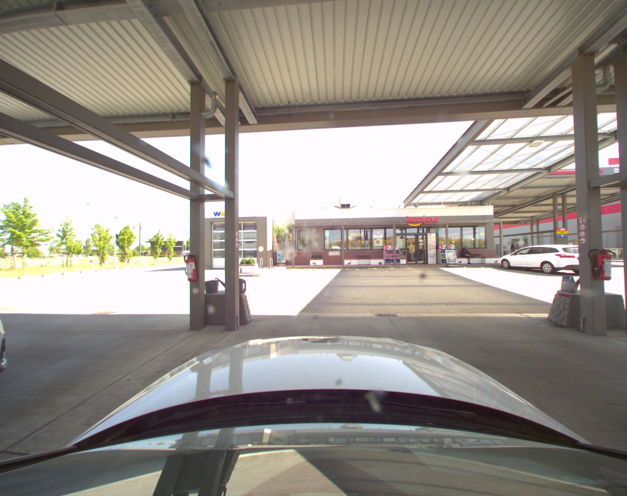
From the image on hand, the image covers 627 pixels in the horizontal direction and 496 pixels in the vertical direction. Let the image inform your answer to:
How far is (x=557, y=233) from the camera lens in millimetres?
19467

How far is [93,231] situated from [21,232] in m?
4.75

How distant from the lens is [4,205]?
23.0 meters

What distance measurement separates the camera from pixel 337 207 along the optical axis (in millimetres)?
22009

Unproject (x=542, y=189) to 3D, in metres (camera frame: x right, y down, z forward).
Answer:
(18.94, -4.73, 19.81)

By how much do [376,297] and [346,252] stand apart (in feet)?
37.3

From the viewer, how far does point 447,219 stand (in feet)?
59.3

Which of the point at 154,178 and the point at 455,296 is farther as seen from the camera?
the point at 455,296

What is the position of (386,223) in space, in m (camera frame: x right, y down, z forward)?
(4.94, -1.67, 16.85)

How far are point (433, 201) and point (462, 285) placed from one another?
11.3 meters

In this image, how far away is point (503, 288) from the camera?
838cm

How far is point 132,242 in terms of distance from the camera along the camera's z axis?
104 ft

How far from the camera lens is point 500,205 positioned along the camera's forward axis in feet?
79.1

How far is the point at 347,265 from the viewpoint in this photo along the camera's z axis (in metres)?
17.5

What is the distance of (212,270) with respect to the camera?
16.6 meters

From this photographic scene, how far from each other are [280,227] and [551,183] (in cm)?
2154

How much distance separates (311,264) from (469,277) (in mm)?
10554

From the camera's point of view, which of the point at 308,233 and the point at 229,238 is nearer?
the point at 229,238

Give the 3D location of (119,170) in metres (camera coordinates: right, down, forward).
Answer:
(-2.41, -0.91, 2.84)

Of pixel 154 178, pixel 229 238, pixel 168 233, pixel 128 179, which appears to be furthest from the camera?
pixel 168 233

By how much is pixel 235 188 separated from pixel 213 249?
15.0 meters

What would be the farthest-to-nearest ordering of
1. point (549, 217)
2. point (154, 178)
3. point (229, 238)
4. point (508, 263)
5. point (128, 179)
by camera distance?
point (549, 217)
point (508, 263)
point (229, 238)
point (154, 178)
point (128, 179)
